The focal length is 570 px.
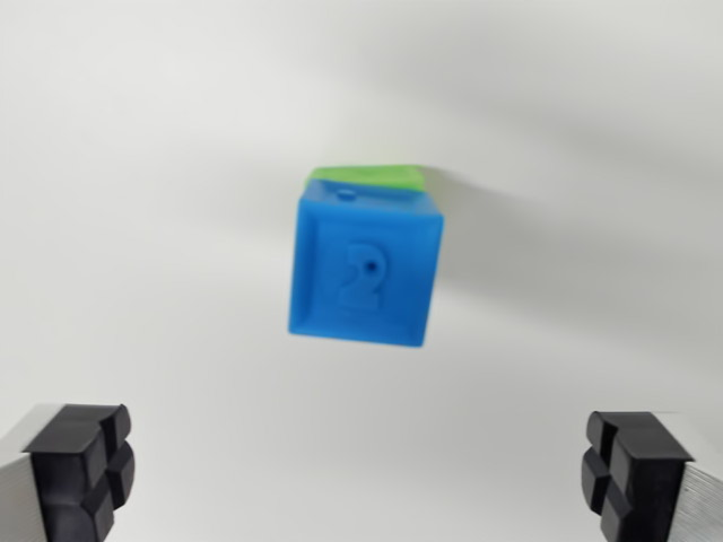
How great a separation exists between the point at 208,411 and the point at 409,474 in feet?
0.429

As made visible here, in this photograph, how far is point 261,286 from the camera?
1.066 ft

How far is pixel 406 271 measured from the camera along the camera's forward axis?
0.213m

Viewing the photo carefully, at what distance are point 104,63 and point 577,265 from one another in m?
0.271

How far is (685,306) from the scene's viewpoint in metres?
0.327

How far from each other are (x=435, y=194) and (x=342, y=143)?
2.22 inches

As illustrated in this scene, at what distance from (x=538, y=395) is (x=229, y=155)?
0.226m

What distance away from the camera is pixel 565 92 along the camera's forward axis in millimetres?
293

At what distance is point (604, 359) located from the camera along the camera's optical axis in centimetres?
33.7

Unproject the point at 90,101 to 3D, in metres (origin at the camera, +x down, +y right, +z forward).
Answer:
(-0.088, -0.144, 0.296)

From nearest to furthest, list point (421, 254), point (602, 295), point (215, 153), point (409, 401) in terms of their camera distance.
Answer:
1. point (421, 254)
2. point (215, 153)
3. point (602, 295)
4. point (409, 401)

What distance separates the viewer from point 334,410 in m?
0.348

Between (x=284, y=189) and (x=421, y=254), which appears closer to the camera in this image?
(x=421, y=254)

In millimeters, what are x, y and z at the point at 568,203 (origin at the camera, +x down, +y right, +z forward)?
(-37, 107, 310)

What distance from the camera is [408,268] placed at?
0.698ft

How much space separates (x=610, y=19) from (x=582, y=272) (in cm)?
13.0

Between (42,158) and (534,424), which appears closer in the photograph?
(42,158)

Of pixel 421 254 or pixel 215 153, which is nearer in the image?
pixel 421 254

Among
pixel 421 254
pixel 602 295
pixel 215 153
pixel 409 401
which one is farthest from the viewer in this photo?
pixel 409 401

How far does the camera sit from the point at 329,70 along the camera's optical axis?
291mm

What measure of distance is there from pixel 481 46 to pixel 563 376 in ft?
0.629

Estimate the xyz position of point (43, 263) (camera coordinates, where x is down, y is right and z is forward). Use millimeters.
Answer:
(-5, -183, 322)

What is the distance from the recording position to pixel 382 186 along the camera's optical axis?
9.79 inches
